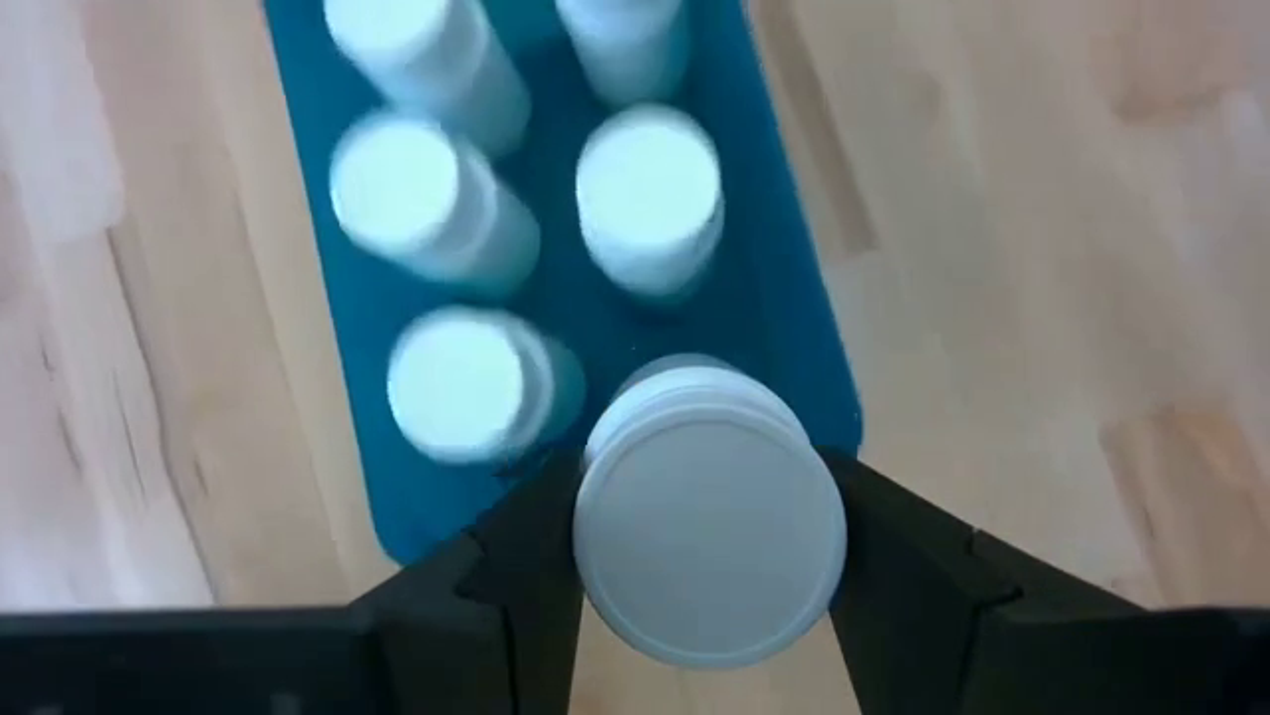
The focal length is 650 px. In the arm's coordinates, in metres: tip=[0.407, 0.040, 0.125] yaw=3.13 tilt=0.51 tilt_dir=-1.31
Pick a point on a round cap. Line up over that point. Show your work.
Round cap: pixel (707, 517)
Where the gripper would land: (700, 476)
Offset right in the picture ≈ 0.003 m
Offset up in the picture ≈ -0.005 m
Picture right, in the arm's axes = (cos(yaw), sin(yaw)) = (cos(3.13), sin(3.13)) = (-1.000, 0.012)
Picture up, in the arm's axes = (-sin(yaw), cos(yaw)) = (-0.012, -1.000)
Move = offset right × picture right + offset up × picture up = 0.003 × (-1.000, 0.012) + (-0.005) × (-0.012, -1.000) = (-0.003, 0.005) m
New position = tip + move = (0.407, 0.040) + (-0.003, 0.005) = (0.404, 0.045) m
Length of the move = √((-0.003)² + 0.005²) = 0.006 m
Lined up before the move (within 0.02 m)? 0.006 < 0.02, so yes
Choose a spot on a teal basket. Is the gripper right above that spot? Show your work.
Teal basket: pixel (757, 320)
Where the gripper would land: (700, 476)
Offset right in the picture ≈ 0.013 m
Offset up in the picture ≈ 0.050 m
Picture right, in the arm's axes = (cos(yaw), sin(yaw)) = (cos(3.13), sin(3.13)) = (-1.000, 0.012)
Picture up, in the arm's axes = (-sin(yaw), cos(yaw)) = (-0.012, -1.000)
Move = offset right × picture right + offset up × picture up = 0.013 × (-1.000, 0.012) + 0.050 × (-0.012, -1.000) = (-0.014, -0.050) m
New position = tip + move = (0.407, 0.040) + (-0.014, -0.050) = (0.393, -0.010) m
Length of the move = √((-0.014)² + (-0.050)²) = 0.052 m
Lined up (within 0.02 m)? 0.052 ≥ 0.02, so no
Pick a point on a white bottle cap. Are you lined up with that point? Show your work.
White bottle cap: pixel (649, 185)
Where the gripper would land: (700, 476)
Offset right in the picture ≈ -0.013 m
Offset up in the picture ≈ 0.068 m
Picture right, in the arm's axes = (cos(yaw), sin(yaw)) = (cos(3.13), sin(3.13)) = (-1.000, 0.012)
Picture up, in the arm's axes = (-sin(yaw), cos(yaw)) = (-0.012, -1.000)
Move = offset right × picture right + offset up × picture up = -0.013 × (-1.000, 0.012) + 0.068 × (-0.012, -1.000) = (0.012, -0.068) m
New position = tip + move = (0.407, 0.040) + (0.012, -0.068) = (0.419, -0.028) m
Length of the move = √(0.012² + (-0.068)²) = 0.069 m
Lined up (within 0.02 m)? 0.069 ≥ 0.02, so no
